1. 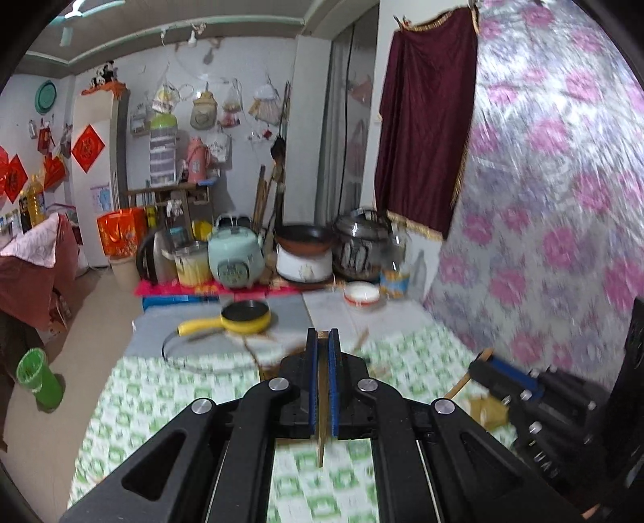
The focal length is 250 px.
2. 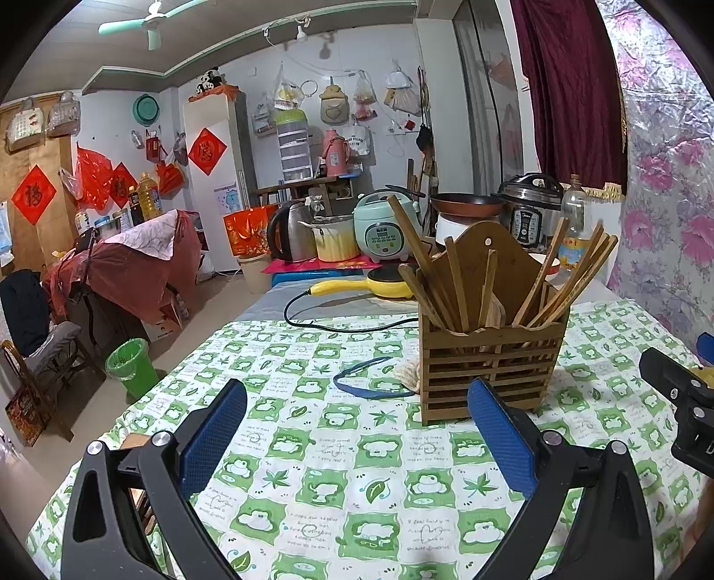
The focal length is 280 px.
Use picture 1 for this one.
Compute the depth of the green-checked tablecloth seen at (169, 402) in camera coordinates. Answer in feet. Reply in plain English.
Its depth is about 1.3 ft.
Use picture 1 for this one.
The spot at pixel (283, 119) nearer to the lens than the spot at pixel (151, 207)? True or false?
False
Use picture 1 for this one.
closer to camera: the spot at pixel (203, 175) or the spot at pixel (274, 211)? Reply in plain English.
the spot at pixel (203, 175)
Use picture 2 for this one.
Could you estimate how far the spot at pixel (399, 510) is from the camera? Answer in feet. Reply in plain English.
Roughly 0.6 ft.
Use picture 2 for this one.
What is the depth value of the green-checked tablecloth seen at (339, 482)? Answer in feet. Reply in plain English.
Maybe 0.7 ft.
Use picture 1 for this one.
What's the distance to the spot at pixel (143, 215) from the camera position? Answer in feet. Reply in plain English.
It's about 5.0 ft away.
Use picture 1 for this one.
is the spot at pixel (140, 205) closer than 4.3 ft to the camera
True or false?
False
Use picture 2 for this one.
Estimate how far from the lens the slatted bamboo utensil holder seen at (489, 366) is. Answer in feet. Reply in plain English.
0.8 ft or so.
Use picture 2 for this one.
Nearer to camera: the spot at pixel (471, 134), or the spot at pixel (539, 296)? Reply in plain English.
Looks like the spot at pixel (539, 296).
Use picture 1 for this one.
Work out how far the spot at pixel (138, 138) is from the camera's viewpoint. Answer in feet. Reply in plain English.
I'd estimate 5.2 ft.
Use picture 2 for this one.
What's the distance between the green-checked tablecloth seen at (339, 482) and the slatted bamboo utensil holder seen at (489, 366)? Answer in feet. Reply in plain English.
I get 0.6 ft.
